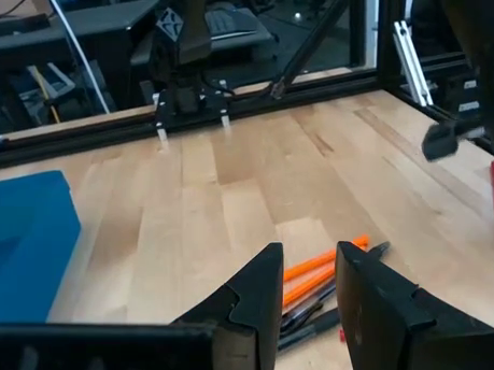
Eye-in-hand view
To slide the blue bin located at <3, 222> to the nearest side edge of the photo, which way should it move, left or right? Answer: left
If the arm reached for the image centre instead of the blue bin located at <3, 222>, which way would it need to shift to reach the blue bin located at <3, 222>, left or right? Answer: left
